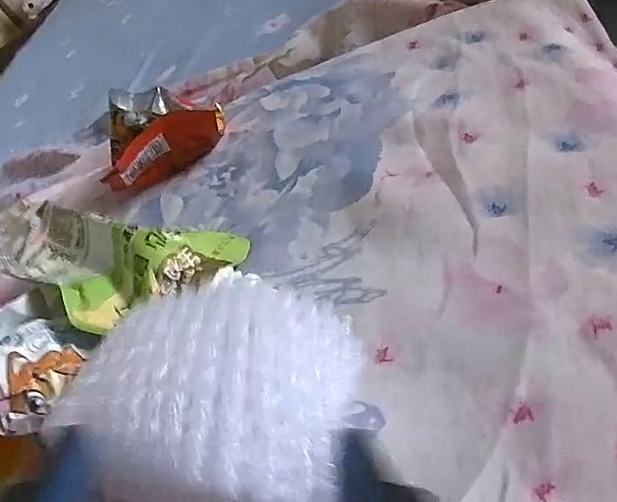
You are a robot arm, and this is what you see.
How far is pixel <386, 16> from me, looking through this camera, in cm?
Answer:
about 33.7 centimetres
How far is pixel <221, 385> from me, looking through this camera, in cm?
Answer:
about 10.5 centimetres
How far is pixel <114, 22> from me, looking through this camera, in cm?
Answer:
about 94.3 centimetres
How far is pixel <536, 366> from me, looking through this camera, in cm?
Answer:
about 12.8 centimetres
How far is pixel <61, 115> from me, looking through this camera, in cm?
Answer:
about 71.9 centimetres
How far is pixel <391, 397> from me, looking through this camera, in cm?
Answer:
about 14.2 centimetres
